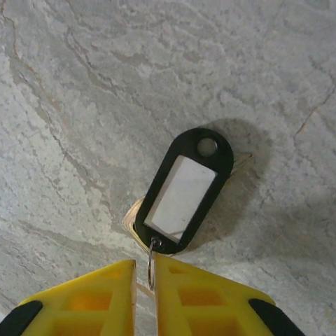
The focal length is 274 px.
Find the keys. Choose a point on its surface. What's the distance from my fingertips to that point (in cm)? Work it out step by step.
Where the fingertips would meet: at (145, 271), depth ≈ 9.3 cm
Keys: at (183, 194), depth ≈ 9.8 cm
Forward = object depth - fingertip depth = 9.8 - 9.3 = 0.5 cm
Right of the fingertips ≈ 1.4 cm
Down from the fingertips ≈ -2.6 cm
Straight-line distance = √(forward² + right² + down²) = √(0.5² + 1.4² + (-2.6)²) = 3.0 cm
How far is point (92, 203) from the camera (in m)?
0.110
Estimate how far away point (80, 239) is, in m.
0.115
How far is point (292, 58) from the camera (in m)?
0.080
